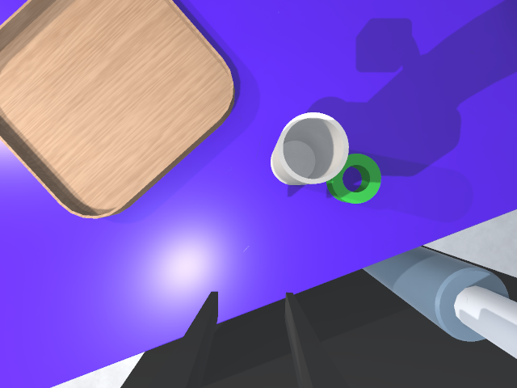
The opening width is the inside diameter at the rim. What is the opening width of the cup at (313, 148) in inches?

2.0

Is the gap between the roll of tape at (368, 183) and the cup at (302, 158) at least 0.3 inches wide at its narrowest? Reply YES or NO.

YES

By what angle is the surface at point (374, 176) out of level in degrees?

1

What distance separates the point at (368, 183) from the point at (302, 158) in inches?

3.2

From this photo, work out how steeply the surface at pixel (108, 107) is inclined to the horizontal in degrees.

0

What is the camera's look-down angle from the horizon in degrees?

88

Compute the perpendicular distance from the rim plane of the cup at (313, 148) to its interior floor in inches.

3.2

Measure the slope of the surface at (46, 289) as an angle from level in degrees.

0

